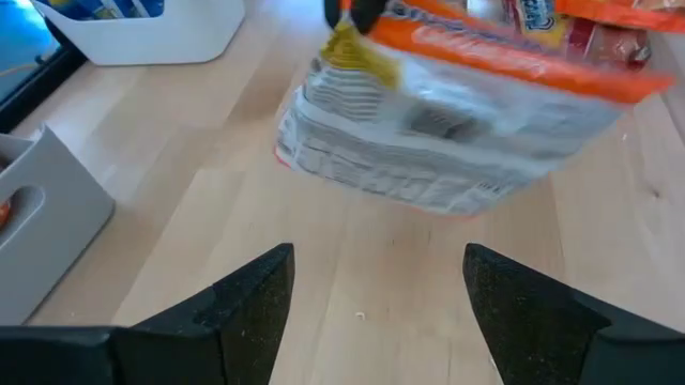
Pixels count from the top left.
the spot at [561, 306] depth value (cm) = 6.6
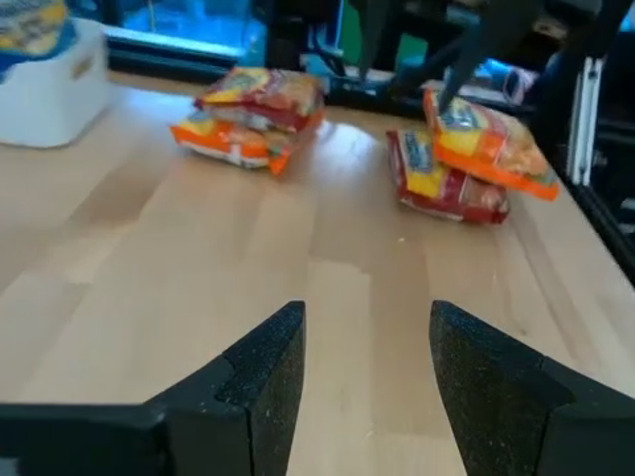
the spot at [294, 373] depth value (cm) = 8.6
